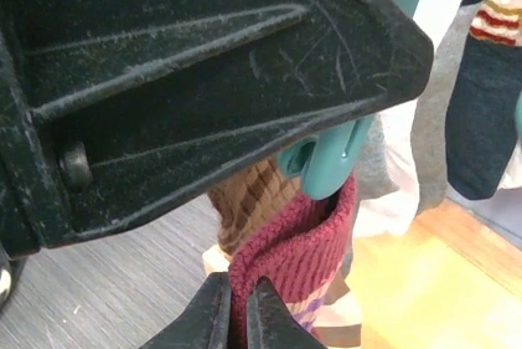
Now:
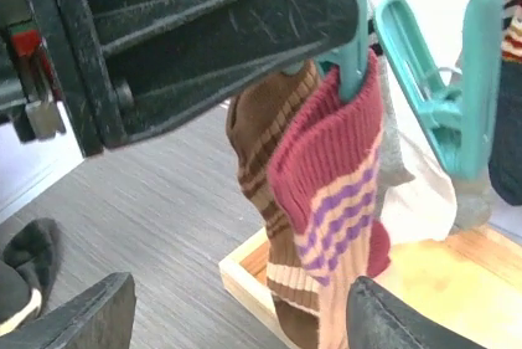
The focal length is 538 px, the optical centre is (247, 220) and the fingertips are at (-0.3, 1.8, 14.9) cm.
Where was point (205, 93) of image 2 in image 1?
[202, 166]
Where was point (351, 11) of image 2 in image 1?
[424, 59]
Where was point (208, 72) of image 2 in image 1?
[211, 133]
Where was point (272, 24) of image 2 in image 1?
[309, 71]
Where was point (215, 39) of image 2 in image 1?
[223, 87]
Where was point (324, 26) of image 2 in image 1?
[383, 78]
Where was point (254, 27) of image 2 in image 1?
[283, 75]
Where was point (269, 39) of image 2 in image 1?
[303, 90]
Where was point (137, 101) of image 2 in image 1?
[97, 172]
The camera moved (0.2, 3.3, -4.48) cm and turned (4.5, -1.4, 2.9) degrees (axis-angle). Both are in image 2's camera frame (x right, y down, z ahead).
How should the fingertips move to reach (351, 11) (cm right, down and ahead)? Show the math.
Same point in image 1: (424, 59)
Lens distortion: small
With the camera's turn undone = (424, 59) rotated by (-4.5, 1.4, -2.9) degrees = (428, 94)
Disparity in y = 94 - 11 = 83 px
Pixels from centre = 94 - 220 = -126 px
Depth = (focal length · move down - pixels from centre · move ahead) / disparity = (538 · 3.3 - (-126) · (-4.48)) / 83 = (1775.4 - 564.48) / 83 = 1210.92 / 83 = 14.6 cm
Right of the camera = (x - centre x) · depth / focal length = (351 - 247) · 14.6 / 538 = 2.8 cm
Down from the camera = (y - centre y) · depth / focal length = (11 - 220) · 14.6 / 538 = -5.7 cm
From the fingertips = (right, down, depth) - fingertips = (2.8, -5.7, 14.6) - (-0.3, 1.8, 14.9) = (3.1, -7.5, -0.3) cm
Between the fingers? no
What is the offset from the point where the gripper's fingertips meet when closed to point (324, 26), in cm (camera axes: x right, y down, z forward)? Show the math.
Same point in image 1: (383, 78)
Lens distortion: small
With the camera's turn undone = (383, 78) rotated by (-4.5, 1.4, -2.9) degrees = (388, 115)
Disparity in y = 115 - 26 = 89 px
Pixels from centre = 115 - 220 = -105 px
Depth = (focal length · move down - pixels from centre · move ahead) / disparity = (538 · 3.3 - (-105) · (-4.48)) / 89 = (1775.4 - 470.4) / 89 = 1305 / 89 = 14.7 cm
Right of the camera = (x - centre x) · depth / focal length = (324 - 247) · 14.7 / 538 = 2.1 cm
Down from the camera = (y - centre y) · depth / focal length = (26 - 220) · 14.7 / 538 = -5.3 cm
From the fingertips = (right, down, depth) - fingertips = (2.1, -5.3, 14.7) - (-0.3, 1.8, 14.9) = (2.4, -7.1, -0.2) cm
Between the fingers? no
